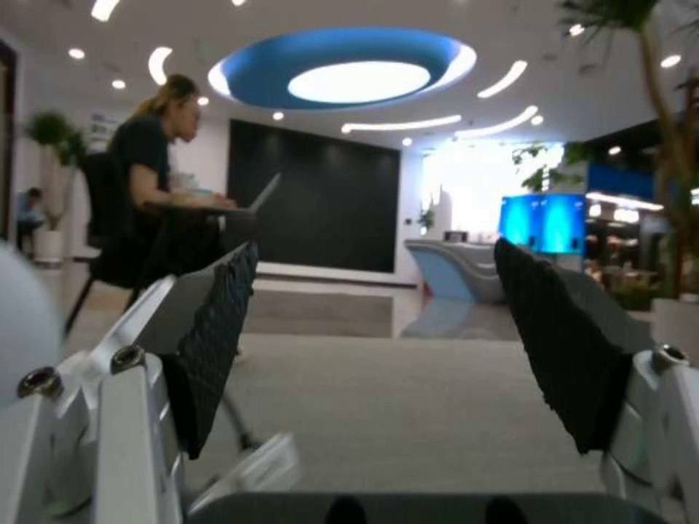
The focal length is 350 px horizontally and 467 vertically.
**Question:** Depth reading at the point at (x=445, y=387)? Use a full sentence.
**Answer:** From the lens, the point at (x=445, y=387) is about 1.95 m away.

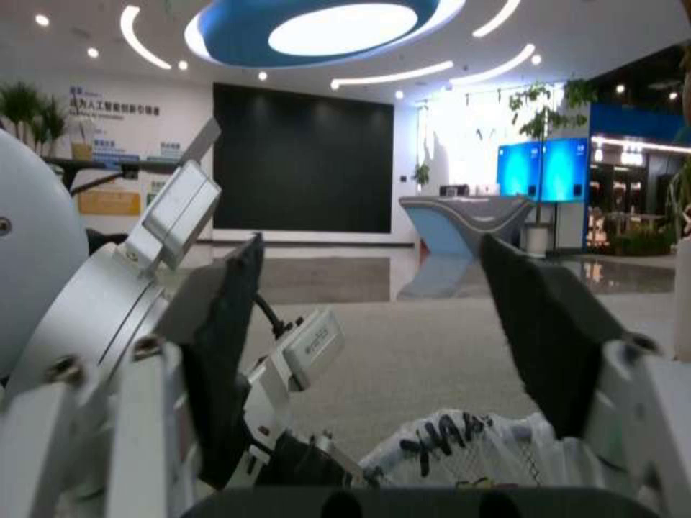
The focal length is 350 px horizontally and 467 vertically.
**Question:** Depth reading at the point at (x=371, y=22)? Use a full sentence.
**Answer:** From the lens, the point at (x=371, y=22) is about 4.83 m away.

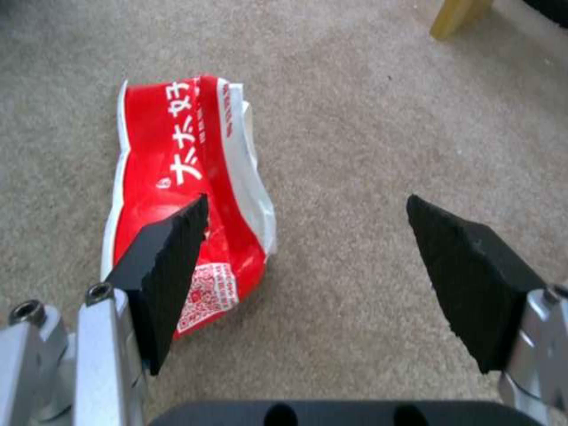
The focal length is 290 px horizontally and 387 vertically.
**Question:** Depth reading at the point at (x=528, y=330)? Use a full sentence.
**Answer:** From the lens, the point at (x=528, y=330) is about 0.07 m away.

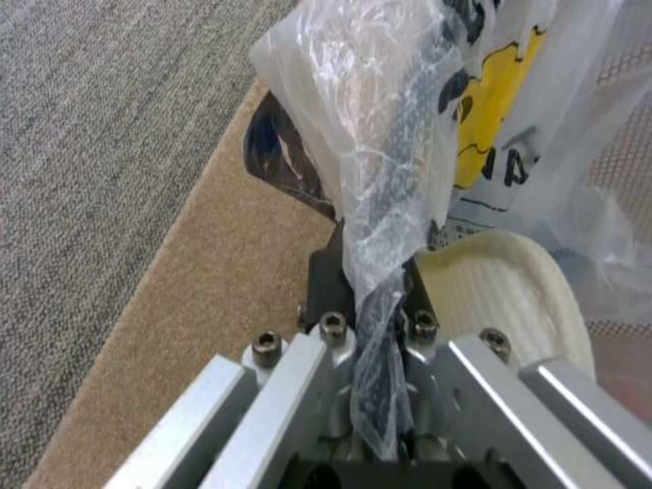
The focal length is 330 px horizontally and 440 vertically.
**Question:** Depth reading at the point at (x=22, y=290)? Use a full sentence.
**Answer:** From the lens, the point at (x=22, y=290) is about 0.31 m away.

